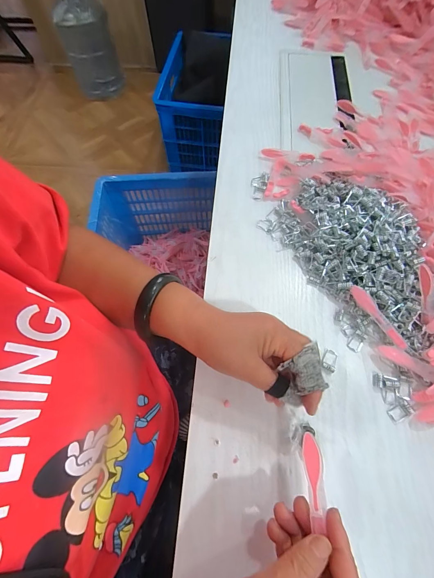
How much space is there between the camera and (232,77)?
489 millimetres

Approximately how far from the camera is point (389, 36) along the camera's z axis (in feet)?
1.672

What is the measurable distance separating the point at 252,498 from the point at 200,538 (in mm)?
53

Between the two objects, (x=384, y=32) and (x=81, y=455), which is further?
(x=384, y=32)

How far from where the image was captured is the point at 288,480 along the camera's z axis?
10.23 inches

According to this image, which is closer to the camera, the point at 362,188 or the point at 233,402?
the point at 233,402

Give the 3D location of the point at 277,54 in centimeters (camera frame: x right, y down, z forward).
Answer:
(11.1, -43.1, 52.2)

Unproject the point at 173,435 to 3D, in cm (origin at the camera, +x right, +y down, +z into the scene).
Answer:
(-6.0, 20.2, 39.2)

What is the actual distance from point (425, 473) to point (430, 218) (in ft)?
0.903

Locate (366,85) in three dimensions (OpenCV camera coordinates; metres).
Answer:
(0.256, -0.350, 0.488)

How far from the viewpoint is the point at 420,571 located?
23.4cm

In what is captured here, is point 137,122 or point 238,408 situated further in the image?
point 137,122

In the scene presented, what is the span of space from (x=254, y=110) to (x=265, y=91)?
0.176 feet

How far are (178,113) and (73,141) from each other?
709mm

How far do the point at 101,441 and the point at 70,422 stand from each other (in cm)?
3.8

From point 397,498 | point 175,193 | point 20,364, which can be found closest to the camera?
point 20,364

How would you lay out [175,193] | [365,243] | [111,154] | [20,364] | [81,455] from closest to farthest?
[20,364] < [81,455] < [365,243] < [175,193] < [111,154]

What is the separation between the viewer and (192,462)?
0.870ft

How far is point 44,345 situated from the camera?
7.83 inches

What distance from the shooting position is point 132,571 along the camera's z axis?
1.087ft

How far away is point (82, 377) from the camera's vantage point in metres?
0.225

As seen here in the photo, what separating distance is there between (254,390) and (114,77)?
1.716 meters

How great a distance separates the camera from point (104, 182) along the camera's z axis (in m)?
0.824
